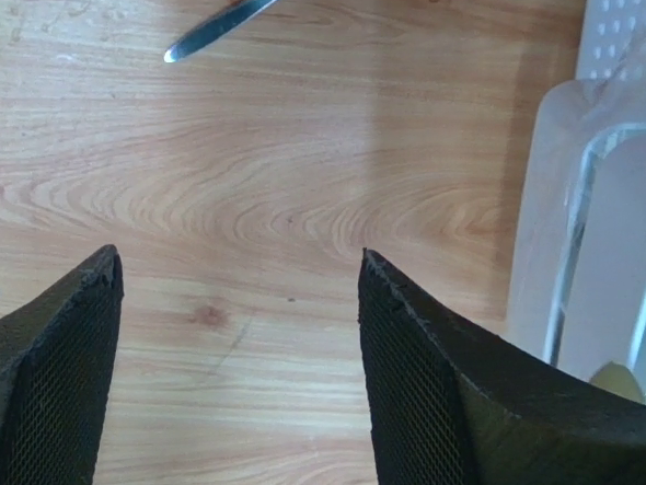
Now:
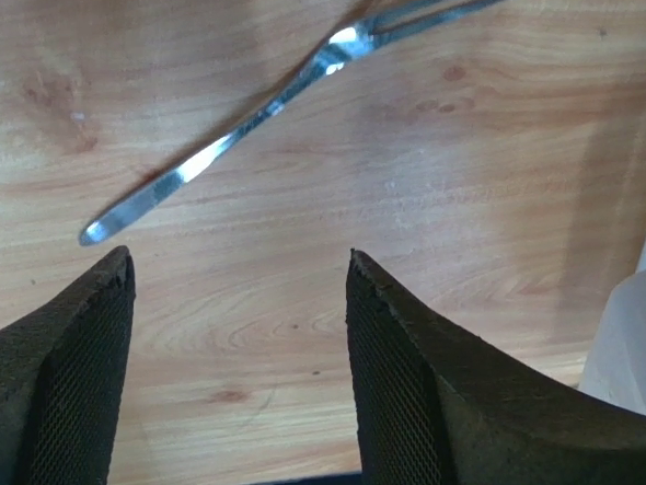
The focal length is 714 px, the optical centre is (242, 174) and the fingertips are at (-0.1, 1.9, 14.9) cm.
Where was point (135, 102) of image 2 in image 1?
out of view
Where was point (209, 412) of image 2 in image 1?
[186, 339]
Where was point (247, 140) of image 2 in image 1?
out of view
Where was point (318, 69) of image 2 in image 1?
out of view
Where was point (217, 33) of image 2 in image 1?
out of view
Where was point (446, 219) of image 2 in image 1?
[422, 115]
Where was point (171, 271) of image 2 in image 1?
[217, 115]
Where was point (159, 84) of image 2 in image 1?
out of view
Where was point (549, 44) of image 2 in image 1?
out of view
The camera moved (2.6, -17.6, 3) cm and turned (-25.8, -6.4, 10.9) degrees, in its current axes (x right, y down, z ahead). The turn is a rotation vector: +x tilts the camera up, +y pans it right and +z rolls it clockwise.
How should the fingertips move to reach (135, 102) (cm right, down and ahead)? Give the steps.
Same point in image 1: out of view, so can't triangulate
Depth by eye ≈ 16.4 cm
Right of the camera = (x - centre x) * depth / focal length = (135 - 242) * 16.4 / 714 = -2.5 cm
Down from the camera = (y - centre y) * depth / focal length = (102 - 174) * 16.4 / 714 = -1.7 cm
From the fingertips = (right, down, depth) - fingertips = (-2.5, -1.7, 16.4) - (-0.1, 1.9, 14.9) = (-2.4, -3.6, 1.5) cm
Between the fingers? no
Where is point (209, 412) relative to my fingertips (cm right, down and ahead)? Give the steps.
Same point in image 1: (186, 339)
Lens distortion: small
Without the rotation = (186, 339) rotated by (25.8, 6.4, -10.9) degrees = (268, 13)
Shift in y = 13 - 412 = -399 px
Pixels from centre = 13 - 174 = -161 px
Depth = (focal length * move down - pixels from centre * move ahead) / shift = (714 * (-17.6) - (-161) * 3) / (-399) = (-12566.4 - (-483)) / (-399) = -12083.4 / (-399) = 30.3 cm
Right of the camera = (x - centre x) * depth / focal length = (209 - 242) * 30.3 / 714 = -1.4 cm
Down from the camera = (y - centre y) * depth / focal length = (412 - 174) * 30.3 / 714 = 10.1 cm
From the fingertips = (right, down, depth) - fingertips = (-1.4, 10.1, 30.3) - (-0.1, 1.9, 14.9) = (-1.3, 8.2, 15.4) cm
Between the fingers? no
